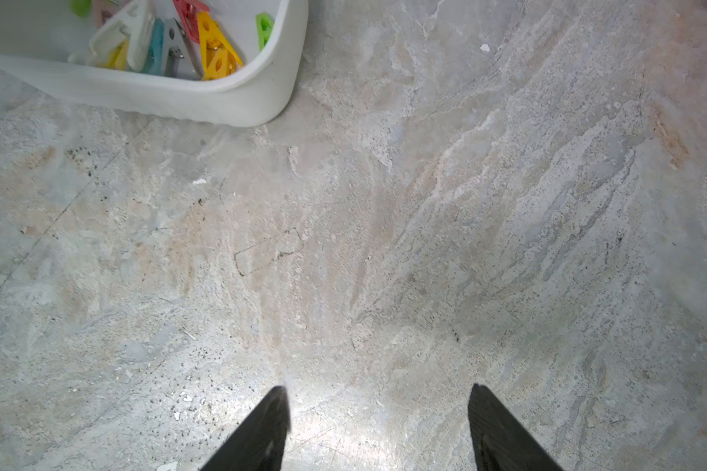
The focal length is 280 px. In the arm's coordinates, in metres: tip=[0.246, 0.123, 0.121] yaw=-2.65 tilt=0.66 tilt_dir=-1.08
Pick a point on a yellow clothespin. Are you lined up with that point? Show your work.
Yellow clothespin: at (221, 60)
Spot straight below the gripper: (374, 347)
Gap right in the image ≈ -0.133 m
Gap up in the image ≈ 0.221 m
Image right, in the arm's axes = (cos(yaw), sin(yaw)) = (cos(-2.65), sin(-2.65)) = (-0.882, -0.472)
Image up, in the arm's axes = (-sin(yaw), cos(yaw)) = (0.472, -0.882)
Move = gap right * image right + gap up * image up = -0.133 * (-0.882, -0.472) + 0.221 * (0.472, -0.882) = (0.222, -0.132) m
New position = tip + move = (0.246, 0.123) + (0.222, -0.132) = (0.468, -0.009) m
Distance to move = sqrt(0.222^2 + (-0.132)^2) = 0.258 m
Lined up (within 0.02 m)? 0.258 >= 0.02, so no
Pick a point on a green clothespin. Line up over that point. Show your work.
Green clothespin: at (263, 17)
Spot straight below the gripper: (374, 347)
Gap right in the image ≈ -0.101 m
Gap up in the image ≈ 0.264 m
Image right, in the arm's axes = (cos(yaw), sin(yaw)) = (cos(-2.65), sin(-2.65)) = (-0.882, -0.472)
Image up, in the arm's axes = (-sin(yaw), cos(yaw)) = (0.472, -0.882)
Move = gap right * image right + gap up * image up = -0.101 * (-0.882, -0.472) + 0.264 * (0.472, -0.882) = (0.214, -0.185) m
New position = tip + move = (0.246, 0.123) + (0.214, -0.185) = (0.460, -0.062) m
Distance to move = sqrt(0.214^2 + (-0.185)^2) = 0.283 m
Lined up to begin with (within 0.02 m)? 0.283 >= 0.02, so no
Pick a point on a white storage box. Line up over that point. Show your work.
White storage box: at (254, 100)
Spot straight below the gripper: (374, 347)
Gap right in the image ≈ -0.088 m
Gap up in the image ≈ 0.165 m
Image right, in the arm's axes = (cos(yaw), sin(yaw)) = (cos(-2.65), sin(-2.65)) = (-0.882, -0.472)
Image up, in the arm's axes = (-sin(yaw), cos(yaw)) = (0.472, -0.882)
Move = gap right * image right + gap up * image up = -0.088 * (-0.882, -0.472) + 0.165 * (0.472, -0.882) = (0.155, -0.104) m
New position = tip + move = (0.246, 0.123) + (0.155, -0.104) = (0.401, 0.019) m
Distance to move = sqrt(0.155^2 + (-0.104)^2) = 0.187 m
Lined up to begin with (within 0.02 m)? 0.187 >= 0.02, so no
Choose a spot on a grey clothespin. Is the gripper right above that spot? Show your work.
Grey clothespin: at (180, 64)
Spot straight below the gripper: (374, 347)
Gap right in the image ≈ -0.174 m
Gap up in the image ≈ 0.224 m
Image right, in the arm's axes = (cos(yaw), sin(yaw)) = (cos(-2.65), sin(-2.65)) = (-0.882, -0.472)
Image up, in the arm's axes = (-sin(yaw), cos(yaw)) = (0.472, -0.882)
Move = gap right * image right + gap up * image up = -0.174 * (-0.882, -0.472) + 0.224 * (0.472, -0.882) = (0.259, -0.115) m
New position = tip + move = (0.246, 0.123) + (0.259, -0.115) = (0.505, 0.008) m
Distance to move = sqrt(0.259^2 + (-0.115)^2) = 0.283 m
Lined up (within 0.02 m)? 0.283 >= 0.02, so no
